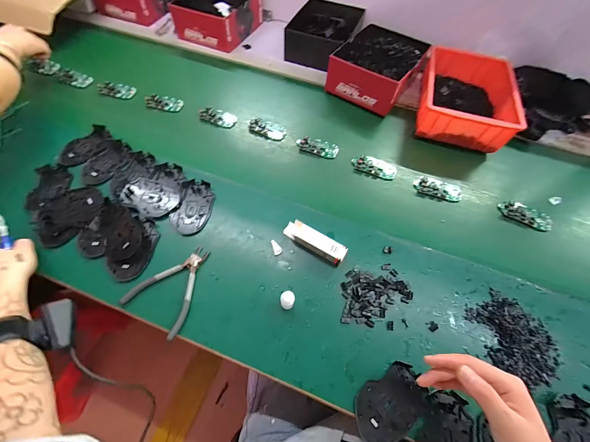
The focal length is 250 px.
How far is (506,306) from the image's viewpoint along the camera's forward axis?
1.421 feet

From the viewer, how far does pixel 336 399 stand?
36.5 centimetres

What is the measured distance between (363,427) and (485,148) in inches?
24.65

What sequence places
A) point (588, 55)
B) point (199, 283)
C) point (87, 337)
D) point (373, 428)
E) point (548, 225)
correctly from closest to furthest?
point (373, 428) → point (199, 283) → point (548, 225) → point (588, 55) → point (87, 337)

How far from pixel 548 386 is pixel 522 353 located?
1.97 inches

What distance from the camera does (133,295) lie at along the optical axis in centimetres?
42.1

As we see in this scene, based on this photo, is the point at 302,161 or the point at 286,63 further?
the point at 286,63

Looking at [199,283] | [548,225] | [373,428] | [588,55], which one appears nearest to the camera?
[373,428]

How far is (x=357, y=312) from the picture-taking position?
41.9 centimetres

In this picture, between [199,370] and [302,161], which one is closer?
[302,161]

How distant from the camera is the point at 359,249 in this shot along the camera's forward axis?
47.8cm

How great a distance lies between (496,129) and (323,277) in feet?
1.580

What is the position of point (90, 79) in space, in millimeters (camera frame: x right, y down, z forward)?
(-559, -387, 687)

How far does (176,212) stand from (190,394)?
87.7 centimetres

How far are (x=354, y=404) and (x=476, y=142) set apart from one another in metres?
0.605

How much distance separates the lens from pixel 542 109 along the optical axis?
686 millimetres

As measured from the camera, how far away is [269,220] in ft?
1.619

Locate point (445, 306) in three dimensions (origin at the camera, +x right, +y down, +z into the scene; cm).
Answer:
(26.0, 14.8, 43.5)

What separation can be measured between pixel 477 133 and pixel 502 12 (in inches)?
15.72

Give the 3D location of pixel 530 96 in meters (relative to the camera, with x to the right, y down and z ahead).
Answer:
(0.666, -0.353, 0.709)

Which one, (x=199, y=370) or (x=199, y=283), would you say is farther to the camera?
(x=199, y=370)

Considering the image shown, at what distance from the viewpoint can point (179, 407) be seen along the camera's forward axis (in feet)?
3.185

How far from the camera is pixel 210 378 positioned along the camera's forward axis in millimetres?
1010
